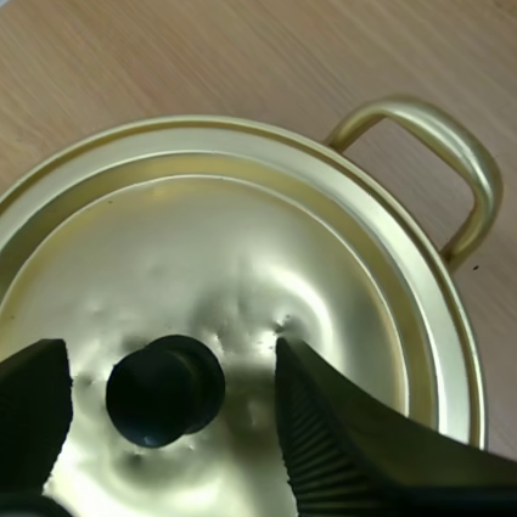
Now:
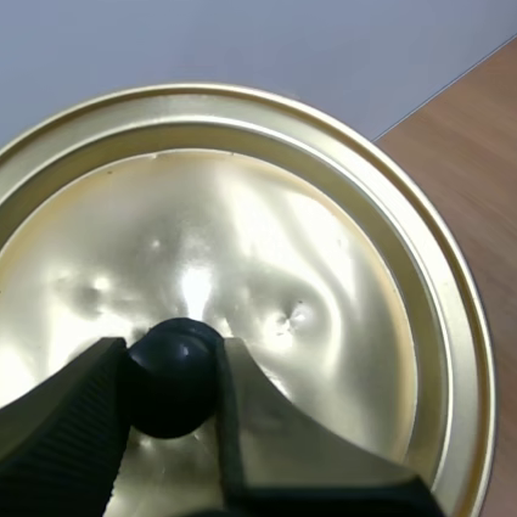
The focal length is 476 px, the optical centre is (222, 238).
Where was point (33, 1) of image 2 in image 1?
out of view
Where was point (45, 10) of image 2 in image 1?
out of view
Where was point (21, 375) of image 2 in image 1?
out of view
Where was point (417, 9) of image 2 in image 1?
out of view
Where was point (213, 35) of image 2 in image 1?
out of view
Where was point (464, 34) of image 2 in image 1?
out of view
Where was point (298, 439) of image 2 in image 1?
on the gripper
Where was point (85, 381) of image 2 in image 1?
on the gripper
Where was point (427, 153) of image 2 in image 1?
out of view
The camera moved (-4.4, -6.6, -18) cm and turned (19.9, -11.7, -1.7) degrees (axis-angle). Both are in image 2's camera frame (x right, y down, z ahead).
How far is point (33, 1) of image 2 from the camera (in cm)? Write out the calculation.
In image 1: out of view, so can't triangulate
Depth ~ 25.4 cm
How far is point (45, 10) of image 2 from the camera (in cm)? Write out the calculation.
In image 1: out of view, so can't triangulate
Depth ~ 26.0 cm
